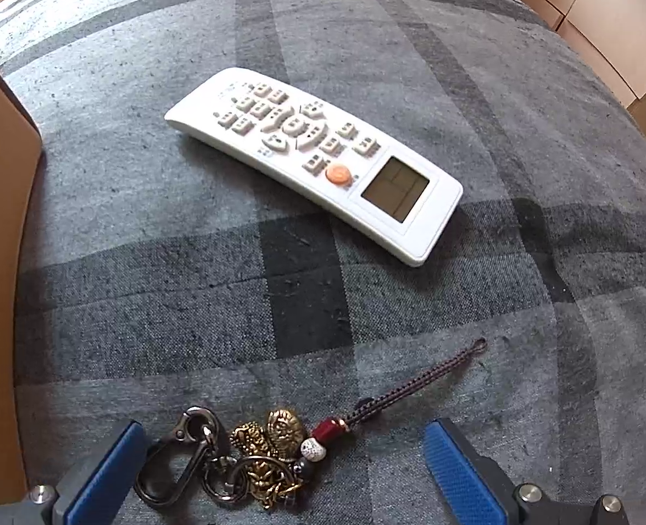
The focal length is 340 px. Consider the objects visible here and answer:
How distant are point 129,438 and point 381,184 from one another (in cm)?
12.6

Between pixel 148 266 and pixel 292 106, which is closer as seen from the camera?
pixel 148 266

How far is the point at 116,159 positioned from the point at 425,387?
0.17m

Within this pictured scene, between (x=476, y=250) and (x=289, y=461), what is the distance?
11.0 centimetres

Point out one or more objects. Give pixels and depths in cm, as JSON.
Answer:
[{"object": "white remote control", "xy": [315, 162], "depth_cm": 12.7}, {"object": "keychain", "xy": [249, 462], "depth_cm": 9.5}]

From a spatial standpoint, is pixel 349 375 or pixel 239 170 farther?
pixel 239 170

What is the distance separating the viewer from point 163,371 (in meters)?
0.11

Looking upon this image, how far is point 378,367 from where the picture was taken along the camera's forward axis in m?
0.11

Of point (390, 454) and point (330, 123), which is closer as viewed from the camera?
point (390, 454)

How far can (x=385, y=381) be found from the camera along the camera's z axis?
109mm

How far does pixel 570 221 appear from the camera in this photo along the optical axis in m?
0.14

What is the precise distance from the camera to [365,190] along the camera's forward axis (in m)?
0.13

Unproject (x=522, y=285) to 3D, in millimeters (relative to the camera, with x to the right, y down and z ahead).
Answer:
(85, 6, 126)

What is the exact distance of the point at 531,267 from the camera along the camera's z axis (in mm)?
131

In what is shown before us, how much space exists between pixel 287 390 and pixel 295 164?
84 mm

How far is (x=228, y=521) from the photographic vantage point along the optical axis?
8.9 centimetres

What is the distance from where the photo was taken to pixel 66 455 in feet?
0.28

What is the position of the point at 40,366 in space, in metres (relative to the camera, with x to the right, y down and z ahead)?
(-0.116, 0.037, 0.099)
